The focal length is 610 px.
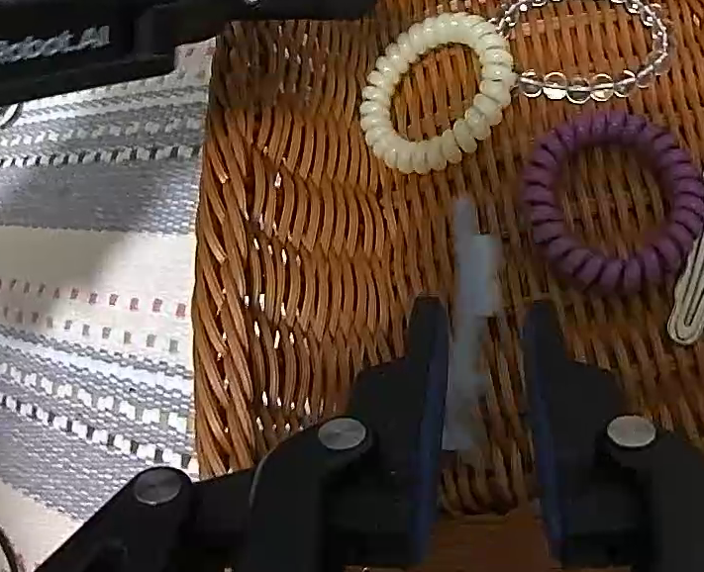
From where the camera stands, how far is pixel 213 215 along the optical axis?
0.517 feet

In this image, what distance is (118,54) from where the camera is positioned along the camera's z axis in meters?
0.095

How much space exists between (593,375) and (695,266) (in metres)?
0.074

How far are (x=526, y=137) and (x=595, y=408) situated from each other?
0.110 m

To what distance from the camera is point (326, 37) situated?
20.2 centimetres

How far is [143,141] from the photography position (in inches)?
10.63

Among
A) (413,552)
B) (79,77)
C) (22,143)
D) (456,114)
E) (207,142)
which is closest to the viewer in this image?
(413,552)

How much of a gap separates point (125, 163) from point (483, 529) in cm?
21.9

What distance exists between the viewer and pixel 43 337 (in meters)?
0.257

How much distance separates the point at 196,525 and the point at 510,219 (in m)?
0.127

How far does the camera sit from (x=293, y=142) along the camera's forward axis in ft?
0.596

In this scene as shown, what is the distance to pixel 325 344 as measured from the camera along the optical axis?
17.0 centimetres

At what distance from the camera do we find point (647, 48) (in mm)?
171

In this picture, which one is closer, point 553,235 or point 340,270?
point 553,235

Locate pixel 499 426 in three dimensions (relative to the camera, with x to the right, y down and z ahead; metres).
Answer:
(0.039, 0.039, 0.161)

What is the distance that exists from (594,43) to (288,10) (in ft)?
0.349

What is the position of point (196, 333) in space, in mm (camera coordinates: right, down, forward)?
(-38, 12, 146)

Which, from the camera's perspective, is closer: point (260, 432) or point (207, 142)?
point (260, 432)

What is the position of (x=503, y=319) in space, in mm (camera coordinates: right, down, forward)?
(42, 10, 167)

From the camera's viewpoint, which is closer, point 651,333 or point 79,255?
point 651,333

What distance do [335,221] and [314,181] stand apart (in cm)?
1.4

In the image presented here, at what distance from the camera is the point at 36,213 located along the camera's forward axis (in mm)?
286

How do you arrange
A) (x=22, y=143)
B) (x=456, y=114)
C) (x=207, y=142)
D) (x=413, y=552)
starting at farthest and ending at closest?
(x=22, y=143) → (x=456, y=114) → (x=207, y=142) → (x=413, y=552)
